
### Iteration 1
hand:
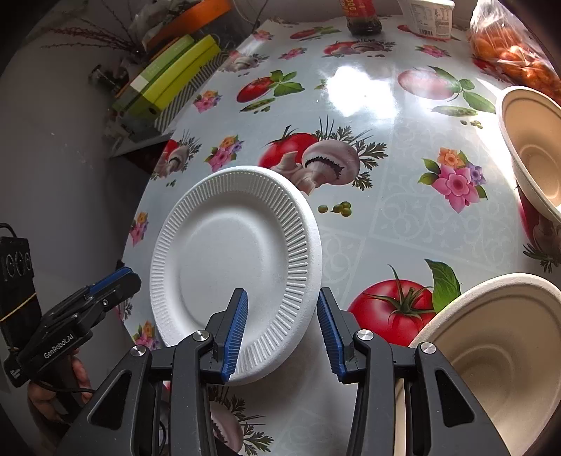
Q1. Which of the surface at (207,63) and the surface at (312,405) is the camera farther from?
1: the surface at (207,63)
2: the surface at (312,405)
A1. 1

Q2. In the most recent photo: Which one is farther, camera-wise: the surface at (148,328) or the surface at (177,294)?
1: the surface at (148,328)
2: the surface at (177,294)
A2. 1


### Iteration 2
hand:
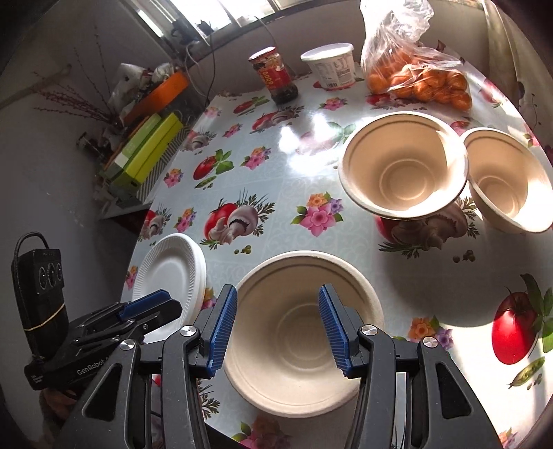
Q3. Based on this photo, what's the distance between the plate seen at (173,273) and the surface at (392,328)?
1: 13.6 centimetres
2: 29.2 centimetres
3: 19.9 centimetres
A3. 2

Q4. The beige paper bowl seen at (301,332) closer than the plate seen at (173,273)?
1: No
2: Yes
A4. 2

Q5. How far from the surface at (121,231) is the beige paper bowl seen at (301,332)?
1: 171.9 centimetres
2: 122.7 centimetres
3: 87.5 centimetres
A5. 2

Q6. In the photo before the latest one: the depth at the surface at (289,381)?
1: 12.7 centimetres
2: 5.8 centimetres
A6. 1

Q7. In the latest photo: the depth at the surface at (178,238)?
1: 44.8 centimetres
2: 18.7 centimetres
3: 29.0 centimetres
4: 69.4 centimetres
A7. 3


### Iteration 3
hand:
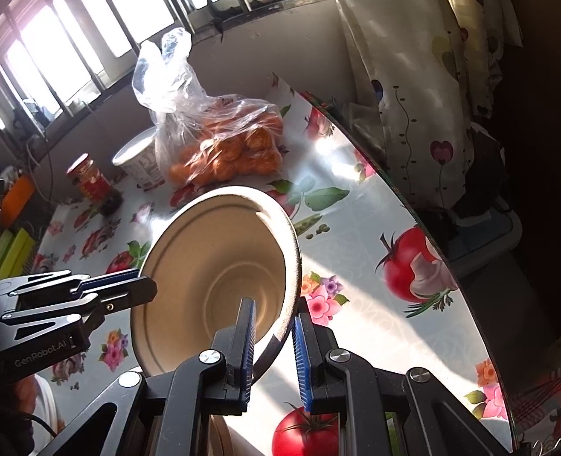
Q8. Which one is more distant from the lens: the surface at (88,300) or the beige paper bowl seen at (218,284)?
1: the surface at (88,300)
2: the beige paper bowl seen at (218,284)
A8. 2

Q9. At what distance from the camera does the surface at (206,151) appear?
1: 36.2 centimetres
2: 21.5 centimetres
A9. 1

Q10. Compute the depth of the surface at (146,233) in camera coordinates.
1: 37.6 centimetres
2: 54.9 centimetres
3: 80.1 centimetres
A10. 1

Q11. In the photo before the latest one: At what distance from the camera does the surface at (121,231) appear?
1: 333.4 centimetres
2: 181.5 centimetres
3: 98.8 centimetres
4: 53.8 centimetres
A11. 3

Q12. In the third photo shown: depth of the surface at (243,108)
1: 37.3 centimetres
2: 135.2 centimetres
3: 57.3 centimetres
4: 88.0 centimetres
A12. 1

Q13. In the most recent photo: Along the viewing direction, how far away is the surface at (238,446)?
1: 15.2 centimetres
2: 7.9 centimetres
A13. 1

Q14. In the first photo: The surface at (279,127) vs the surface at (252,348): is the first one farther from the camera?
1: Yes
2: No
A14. 1

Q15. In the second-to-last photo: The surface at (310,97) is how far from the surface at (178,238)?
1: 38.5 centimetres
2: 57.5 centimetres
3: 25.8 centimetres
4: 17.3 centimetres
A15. 1

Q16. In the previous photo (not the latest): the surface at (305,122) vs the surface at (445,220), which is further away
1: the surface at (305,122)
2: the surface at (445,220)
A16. 1

